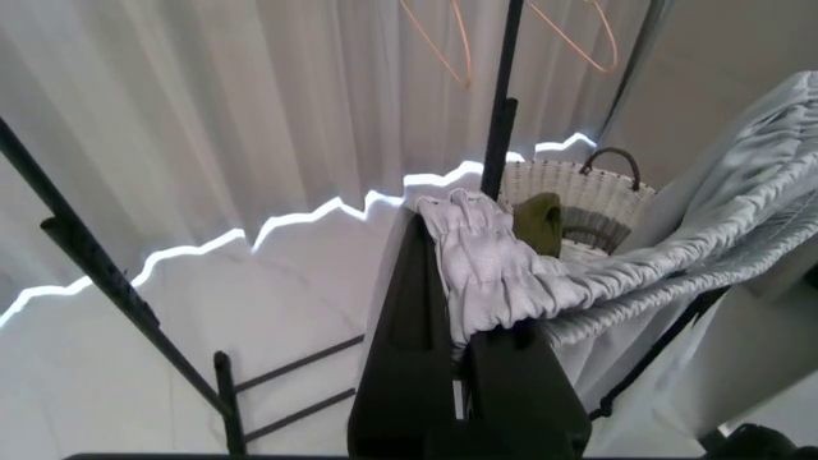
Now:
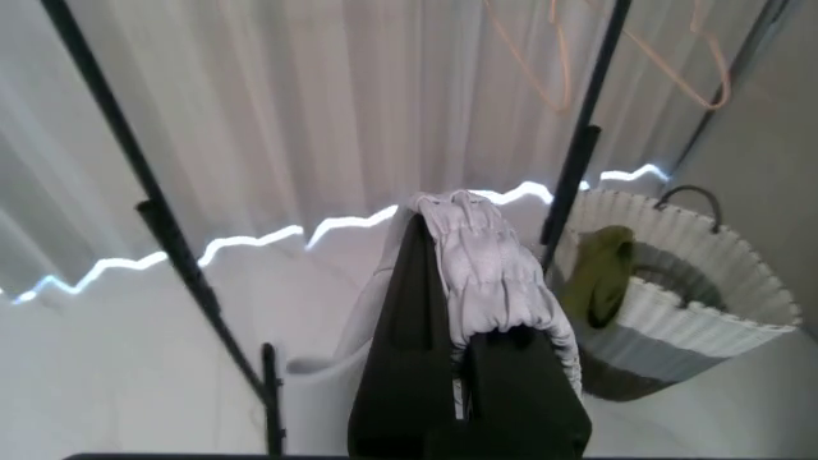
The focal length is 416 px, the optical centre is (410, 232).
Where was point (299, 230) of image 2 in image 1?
[241, 233]
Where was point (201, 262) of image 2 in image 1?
[138, 278]
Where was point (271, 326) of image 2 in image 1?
[222, 335]
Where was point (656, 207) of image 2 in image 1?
[581, 172]
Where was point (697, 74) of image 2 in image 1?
[610, 44]
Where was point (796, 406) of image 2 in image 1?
[717, 339]
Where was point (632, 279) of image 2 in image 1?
[563, 241]
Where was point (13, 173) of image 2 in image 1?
out of view
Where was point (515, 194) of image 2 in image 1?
[456, 175]
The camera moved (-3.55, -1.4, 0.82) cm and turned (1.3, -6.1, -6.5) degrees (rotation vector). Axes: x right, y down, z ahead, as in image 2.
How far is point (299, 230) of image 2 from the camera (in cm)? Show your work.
Same point in image 1: (241, 233)
Lens distortion: small
Corrected for the turn = (241, 233) rotated by (-1.3, 6.1, 6.5) degrees = (291, 226)
Parallax in x = 291 − 299 = -8 px, too small to triangulate
Estimated depth ≈ 151.0 cm
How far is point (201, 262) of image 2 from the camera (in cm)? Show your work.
Same point in image 1: (138, 278)
Lens distortion: small
Corrected for the turn = (138, 278) rotated by (-1.3, 6.1, 6.5) degrees = (193, 258)
Parallax in x = 193 − 201 = -8 px, too small to triangulate
Estimated depth ≈ 144.4 cm
